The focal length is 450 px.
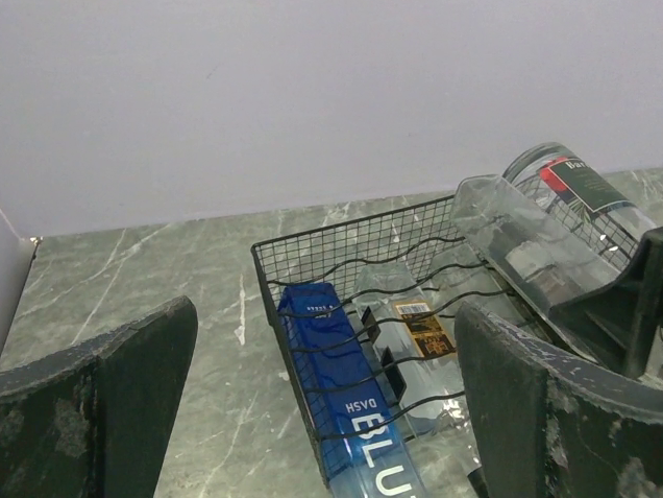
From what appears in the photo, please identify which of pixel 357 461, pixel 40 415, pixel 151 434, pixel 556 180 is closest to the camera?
pixel 40 415

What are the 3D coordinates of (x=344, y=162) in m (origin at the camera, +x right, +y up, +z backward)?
(0.019, 0.125, -0.651)

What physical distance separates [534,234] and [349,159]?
315 millimetres

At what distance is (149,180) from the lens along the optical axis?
2.040 ft

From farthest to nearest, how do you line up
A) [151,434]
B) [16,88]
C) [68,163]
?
[68,163]
[16,88]
[151,434]

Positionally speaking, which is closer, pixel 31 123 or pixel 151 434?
pixel 151 434

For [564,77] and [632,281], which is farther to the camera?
[564,77]

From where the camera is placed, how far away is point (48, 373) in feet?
0.270

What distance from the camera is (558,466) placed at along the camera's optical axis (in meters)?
0.080

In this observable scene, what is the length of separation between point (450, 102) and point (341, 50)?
6.75 inches

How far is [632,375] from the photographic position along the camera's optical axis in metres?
0.273

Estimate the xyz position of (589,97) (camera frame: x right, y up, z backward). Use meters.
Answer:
(0.371, 0.217, -0.634)

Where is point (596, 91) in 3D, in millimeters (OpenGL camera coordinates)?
(379, 225, -629)

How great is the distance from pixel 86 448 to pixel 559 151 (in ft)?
1.599

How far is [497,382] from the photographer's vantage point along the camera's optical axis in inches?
4.28

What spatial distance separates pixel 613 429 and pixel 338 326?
41.2 cm

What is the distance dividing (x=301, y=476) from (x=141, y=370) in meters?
0.384

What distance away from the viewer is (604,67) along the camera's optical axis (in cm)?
60.3

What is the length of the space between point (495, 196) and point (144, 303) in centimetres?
43.8

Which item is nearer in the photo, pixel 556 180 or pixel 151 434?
pixel 151 434

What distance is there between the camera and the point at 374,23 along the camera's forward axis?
1.694 feet

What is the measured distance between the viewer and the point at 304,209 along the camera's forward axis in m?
0.687

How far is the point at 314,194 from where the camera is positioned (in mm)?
686
